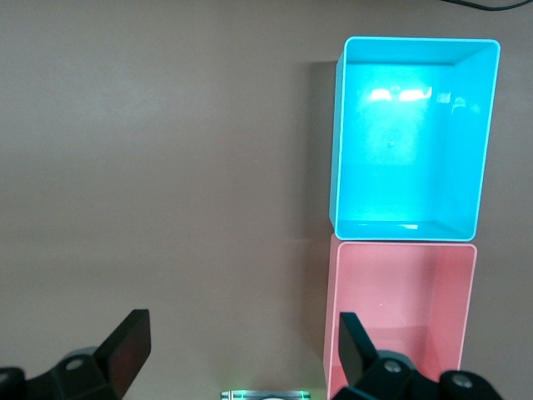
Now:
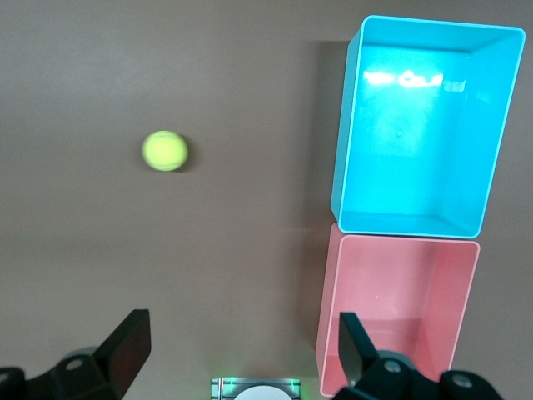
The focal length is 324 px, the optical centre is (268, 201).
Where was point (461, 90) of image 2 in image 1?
[448, 101]
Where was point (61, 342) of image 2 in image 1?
hidden
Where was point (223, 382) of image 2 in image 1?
[233, 396]
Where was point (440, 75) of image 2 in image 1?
[427, 88]
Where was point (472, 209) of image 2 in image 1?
[466, 212]
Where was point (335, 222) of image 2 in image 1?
[333, 230]
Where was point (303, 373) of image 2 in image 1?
[312, 385]
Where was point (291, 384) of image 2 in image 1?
[302, 397]
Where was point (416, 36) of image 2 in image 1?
[399, 53]
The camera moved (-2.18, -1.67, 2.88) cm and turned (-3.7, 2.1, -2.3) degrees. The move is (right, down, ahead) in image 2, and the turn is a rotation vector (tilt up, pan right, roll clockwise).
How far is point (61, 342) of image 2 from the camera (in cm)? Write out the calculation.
Same point in image 1: hidden, so can't triangulate
Depth by eye ≈ 65.8 cm
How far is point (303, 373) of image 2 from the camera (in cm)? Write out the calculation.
Same point in image 1: (312, 385)
Lens distortion: small
With the camera's turn undone = (312, 385) rotated by (3.7, -2.1, 2.3) degrees = (292, 359)
Shift in y = 359 − 373 = -14 px
Pixels from centre = 359 − 201 = 158 px
Depth = (focal length × move down − pixels from centre × move ahead) ÷ shift = (324 × (-1.67) − 158 × 2.88) ÷ (-14) = (-541.08 − 455.04) ÷ (-14) = -996.12 ÷ (-14) = 71.2 cm
